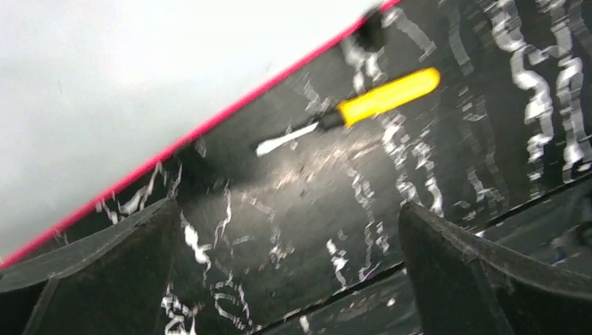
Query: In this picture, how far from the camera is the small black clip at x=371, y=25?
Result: It's about 251mm away.
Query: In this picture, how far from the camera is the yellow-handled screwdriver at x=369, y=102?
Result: It's about 283mm away.
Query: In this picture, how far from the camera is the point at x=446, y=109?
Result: It's about 316mm away.
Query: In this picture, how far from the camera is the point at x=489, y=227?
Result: It's about 344mm away.
